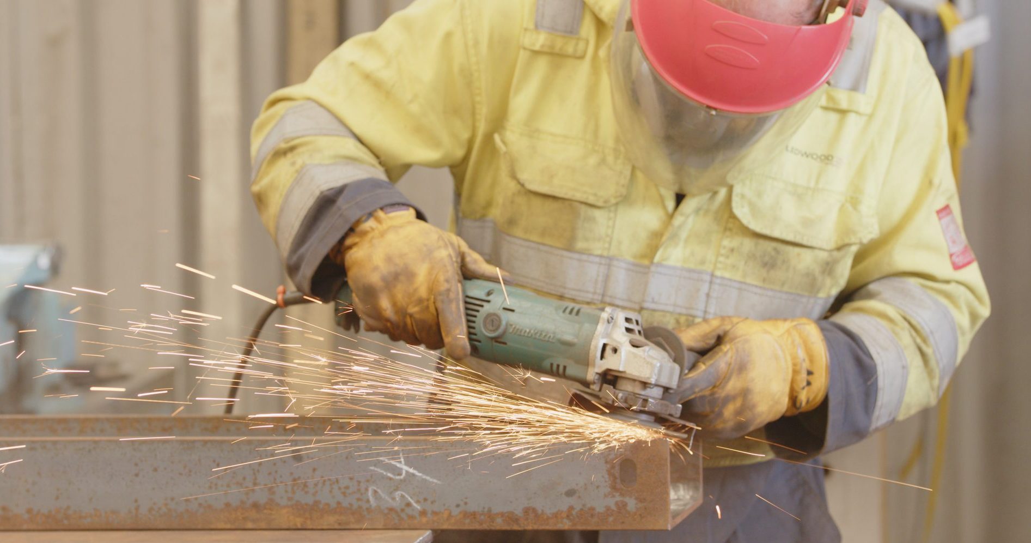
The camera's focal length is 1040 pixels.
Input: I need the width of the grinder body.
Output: 6.2 cm
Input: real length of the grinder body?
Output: 28.5 cm
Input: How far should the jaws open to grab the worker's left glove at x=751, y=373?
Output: 9.9 cm
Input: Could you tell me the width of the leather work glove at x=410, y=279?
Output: 11.1 cm
